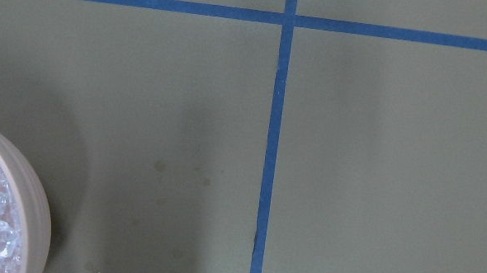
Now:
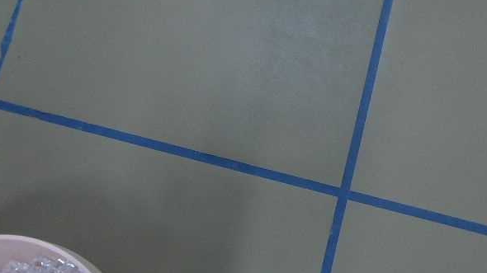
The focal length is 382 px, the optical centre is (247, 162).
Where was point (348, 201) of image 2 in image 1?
[295, 28]
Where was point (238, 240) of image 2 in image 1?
[170, 91]
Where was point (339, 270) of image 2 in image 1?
[292, 110]
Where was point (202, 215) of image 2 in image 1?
[124, 68]
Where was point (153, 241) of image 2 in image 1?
[71, 105]
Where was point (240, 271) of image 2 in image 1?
[177, 126]
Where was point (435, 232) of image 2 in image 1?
[401, 53]
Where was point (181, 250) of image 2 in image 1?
[105, 111]
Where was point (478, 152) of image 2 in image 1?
out of view
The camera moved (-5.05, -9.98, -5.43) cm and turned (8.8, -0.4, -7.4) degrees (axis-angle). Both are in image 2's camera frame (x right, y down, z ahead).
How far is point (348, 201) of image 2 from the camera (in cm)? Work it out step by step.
Match in image 1: (295, 28)
Lens distortion: small
Without the rotation = (295, 28) rotated by (-8.8, 0.4, 7.4) degrees = (308, 98)
Parallax in y = 98 - 201 = -103 px
Pixels from centre = 98 - 162 = -64 px
Depth = (focal length · move down - pixels from centre · move ahead) / parallax = (382 · (-9.98) - (-64) · (-5.43)) / (-103) = (-3812.36 - 347.52) / (-103) = -4159.88 / (-103) = 40.4 cm
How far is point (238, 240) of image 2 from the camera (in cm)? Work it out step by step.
Match in image 1: (170, 91)
Lens distortion: small
Without the rotation = (170, 91) rotated by (-8.8, 0.4, 7.4) degrees = (180, 141)
Parallax in y = 141 - 240 = -99 px
Pixels from centre = 141 - 162 = -21 px
Depth = (focal length · move down - pixels from centre · move ahead) / parallax = (382 · (-9.98) - (-21) · (-5.43)) / (-99) = (-3812.36 - 114.03) / (-99) = -3926.39 / (-99) = 39.7 cm
